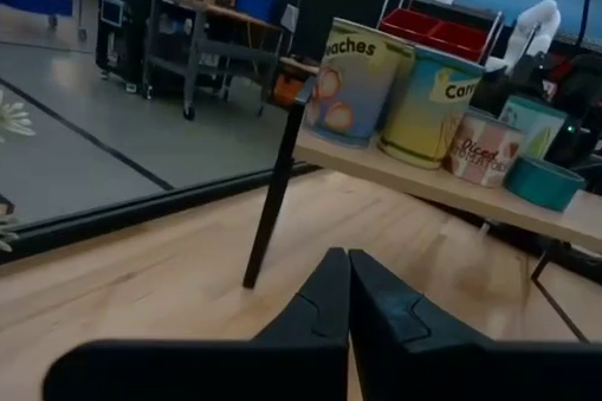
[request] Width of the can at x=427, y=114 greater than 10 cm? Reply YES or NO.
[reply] NO
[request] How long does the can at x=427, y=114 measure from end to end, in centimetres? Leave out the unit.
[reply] 9.6
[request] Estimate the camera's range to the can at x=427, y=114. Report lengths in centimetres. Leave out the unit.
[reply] 33.9
